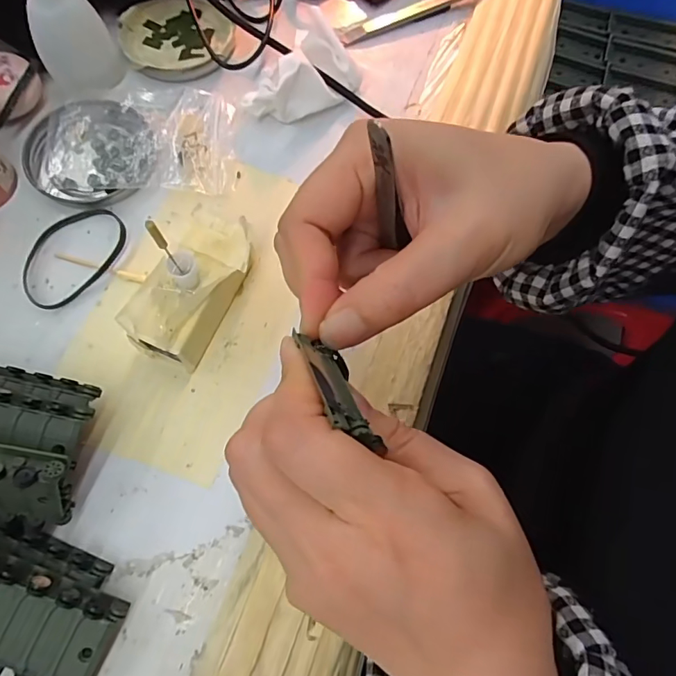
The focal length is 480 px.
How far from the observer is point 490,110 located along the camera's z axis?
1.084 ft

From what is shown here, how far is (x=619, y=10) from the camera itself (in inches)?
23.46

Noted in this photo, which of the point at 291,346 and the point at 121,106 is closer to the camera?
the point at 291,346

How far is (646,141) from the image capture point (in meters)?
0.18

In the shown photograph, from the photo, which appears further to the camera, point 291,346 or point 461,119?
point 461,119

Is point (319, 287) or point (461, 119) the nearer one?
point (319, 287)

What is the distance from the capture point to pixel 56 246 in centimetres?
29.1

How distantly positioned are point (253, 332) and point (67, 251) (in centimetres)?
12.6

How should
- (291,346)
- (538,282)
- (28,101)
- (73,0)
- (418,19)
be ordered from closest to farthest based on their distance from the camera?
(291,346), (538,282), (73,0), (28,101), (418,19)

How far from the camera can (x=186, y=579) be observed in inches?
9.21

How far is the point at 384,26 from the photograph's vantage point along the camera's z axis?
362 millimetres

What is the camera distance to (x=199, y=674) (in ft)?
0.72

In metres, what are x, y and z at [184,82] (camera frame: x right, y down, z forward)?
(-0.104, -0.174, 0.326)

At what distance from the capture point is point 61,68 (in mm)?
306

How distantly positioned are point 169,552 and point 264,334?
12.3cm

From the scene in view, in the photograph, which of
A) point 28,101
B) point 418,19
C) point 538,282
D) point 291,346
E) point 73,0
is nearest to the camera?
point 291,346

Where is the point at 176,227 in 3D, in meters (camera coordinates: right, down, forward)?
(-0.088, -0.060, 0.261)

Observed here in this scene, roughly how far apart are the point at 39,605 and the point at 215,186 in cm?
24.1

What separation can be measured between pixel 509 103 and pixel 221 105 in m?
0.20

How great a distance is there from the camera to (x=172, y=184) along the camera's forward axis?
0.30m

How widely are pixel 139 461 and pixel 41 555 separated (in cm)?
5.7

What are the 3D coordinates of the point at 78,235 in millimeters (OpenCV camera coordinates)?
(-159, -63, 294)

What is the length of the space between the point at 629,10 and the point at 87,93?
647mm
